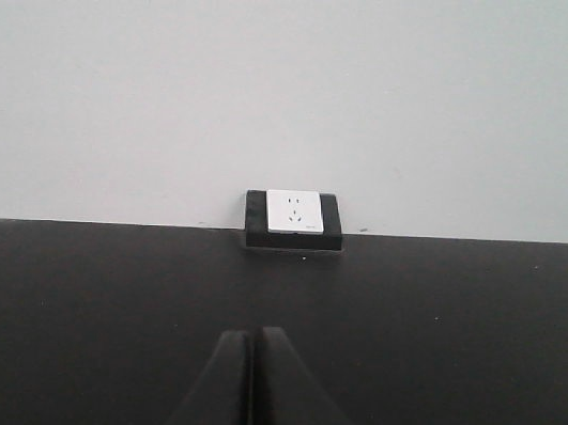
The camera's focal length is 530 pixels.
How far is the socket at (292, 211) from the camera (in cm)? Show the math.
True span: about 8.4 cm
Edges: (267, 211), (321, 211)
Span in pixels = 321 - 267 = 54 px
Depth = focal length * true span / span in pixels = 530 * 8.4 / 54 = 82.4 cm
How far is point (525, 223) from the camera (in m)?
0.91
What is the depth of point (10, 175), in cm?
82.9
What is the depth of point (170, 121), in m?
0.81
